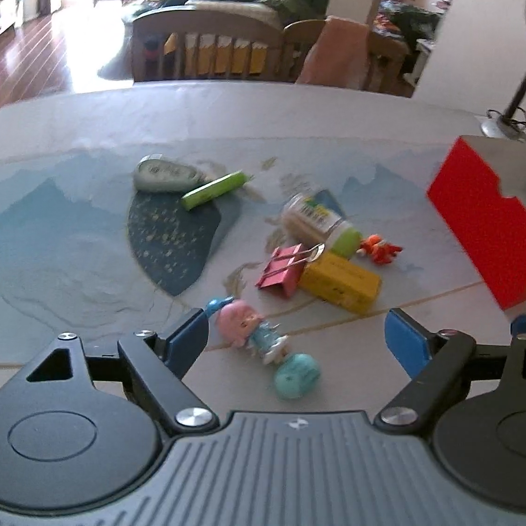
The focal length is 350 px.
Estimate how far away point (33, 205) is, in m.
0.309
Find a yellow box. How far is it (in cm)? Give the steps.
Pixel: (341, 284)
Edge pixels: (305, 266), (377, 299)
Size in pixels = √((377 − 305)² + (299 − 266)²) = 79 px
Physical size ≈ 6.9 cm
Distance = focal length × physical size / size in pixels = 350 × 6.9 / 79 = 30.6 cm
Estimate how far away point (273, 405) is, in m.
0.245
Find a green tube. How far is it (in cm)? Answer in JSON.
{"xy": [213, 190], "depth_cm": 36.7}
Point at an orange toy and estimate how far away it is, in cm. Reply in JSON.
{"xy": [378, 247], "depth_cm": 36.3}
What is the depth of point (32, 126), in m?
0.395
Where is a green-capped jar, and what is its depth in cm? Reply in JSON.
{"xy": [320, 223], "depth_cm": 33.0}
